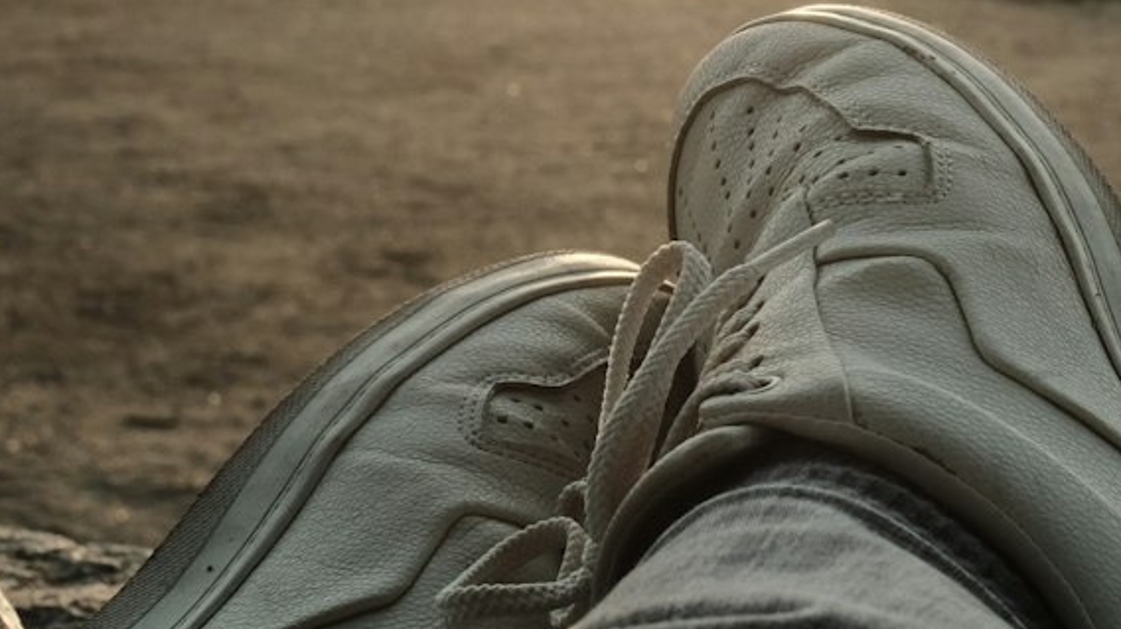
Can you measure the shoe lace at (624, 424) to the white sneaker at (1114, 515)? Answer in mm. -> 133mm
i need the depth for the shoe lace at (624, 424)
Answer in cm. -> 77.9cm
